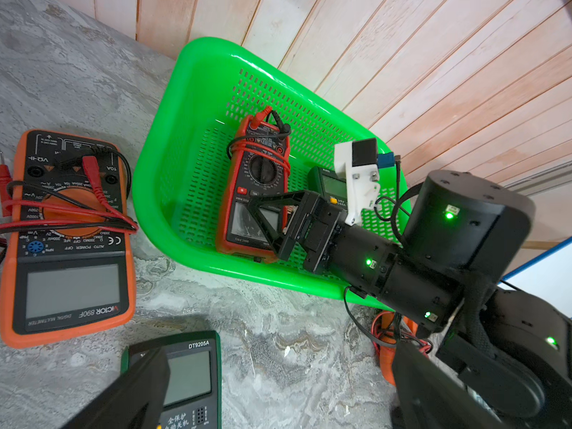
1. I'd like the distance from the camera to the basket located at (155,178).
7.8 in
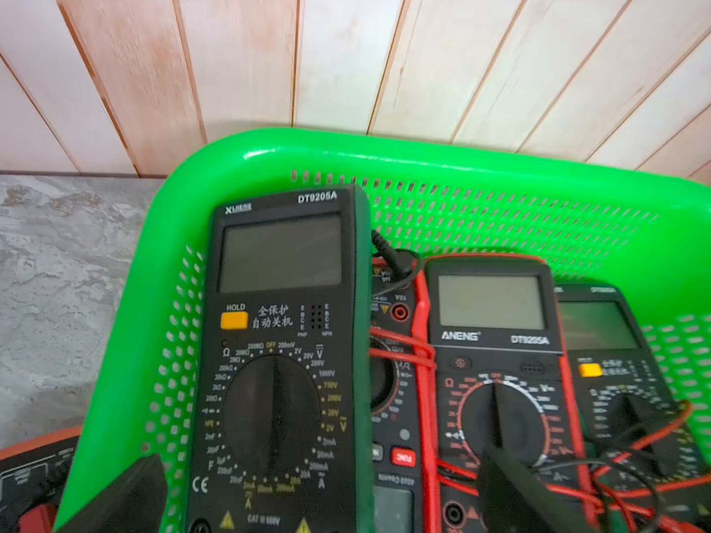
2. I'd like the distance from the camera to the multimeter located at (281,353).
5.6 in
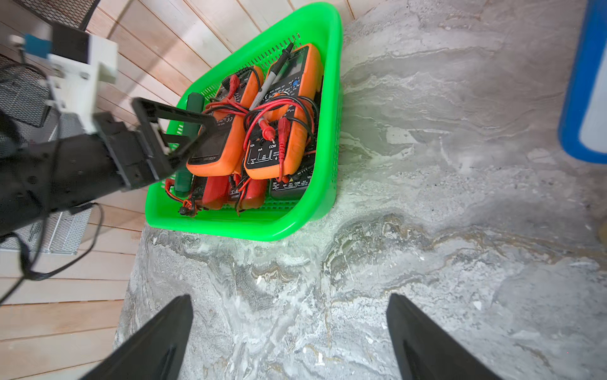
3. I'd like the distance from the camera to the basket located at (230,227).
8.8 in
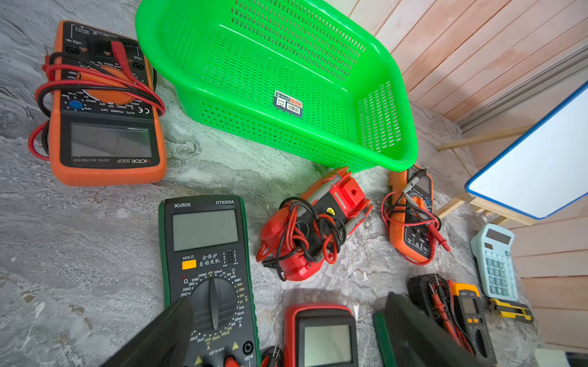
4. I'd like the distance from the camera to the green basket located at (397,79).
14.5 in
